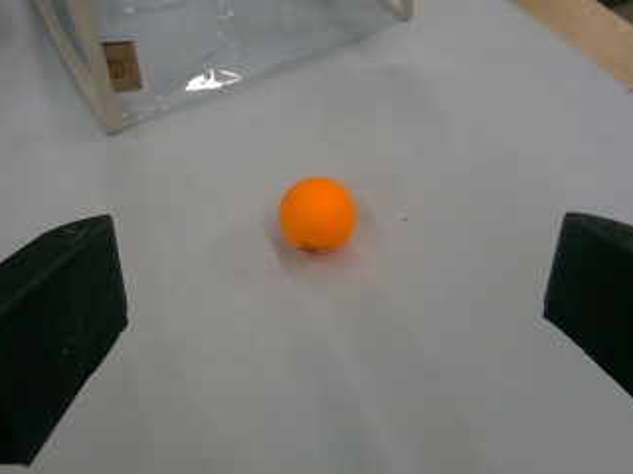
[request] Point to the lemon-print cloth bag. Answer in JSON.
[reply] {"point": null}
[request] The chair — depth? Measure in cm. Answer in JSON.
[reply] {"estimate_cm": null}
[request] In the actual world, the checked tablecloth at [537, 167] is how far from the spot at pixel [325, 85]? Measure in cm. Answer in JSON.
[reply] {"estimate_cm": null}
[request] Range to the spot at pixel [564, 366]? Measure in cm. Answer in JSON.
[reply] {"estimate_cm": 20.8}
[request] Give me the depth of the spot at pixel [386, 241]. Measure in cm. Answer in JSON.
[reply] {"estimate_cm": 24.1}
